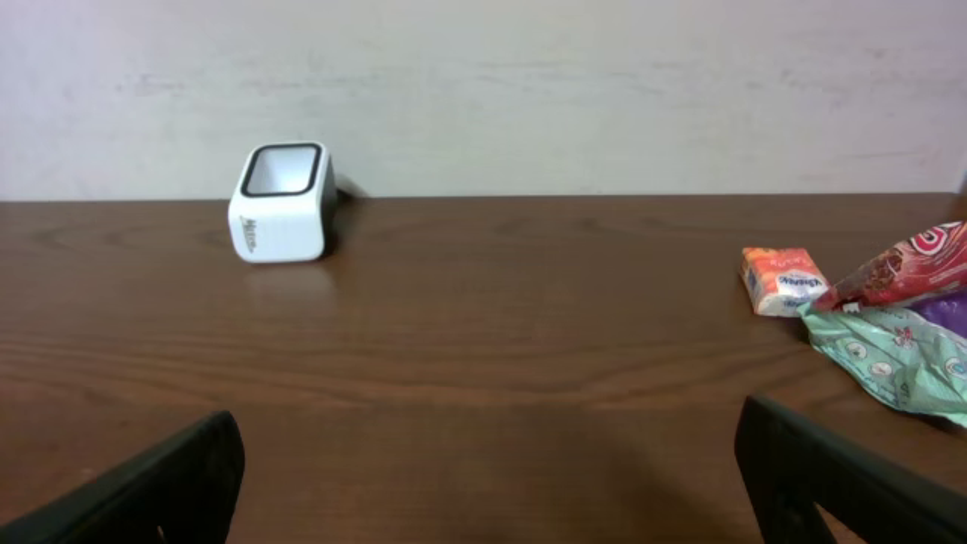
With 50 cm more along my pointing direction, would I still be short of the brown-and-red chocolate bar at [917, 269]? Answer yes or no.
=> no
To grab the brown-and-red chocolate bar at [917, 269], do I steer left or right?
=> Right!
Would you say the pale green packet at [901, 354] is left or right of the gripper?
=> That's right.
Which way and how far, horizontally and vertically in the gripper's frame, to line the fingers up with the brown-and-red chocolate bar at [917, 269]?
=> To line the gripper up with the brown-and-red chocolate bar at [917, 269] in its own frame, it should move 283 mm to the right and 60 mm down.
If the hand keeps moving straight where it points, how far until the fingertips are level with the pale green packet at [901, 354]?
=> The pale green packet at [901, 354] is 191 mm ahead.
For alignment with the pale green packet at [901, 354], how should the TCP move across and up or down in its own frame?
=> To line the gripper up with the pale green packet at [901, 354] in its own frame, it should move 269 mm to the right and 107 mm down.
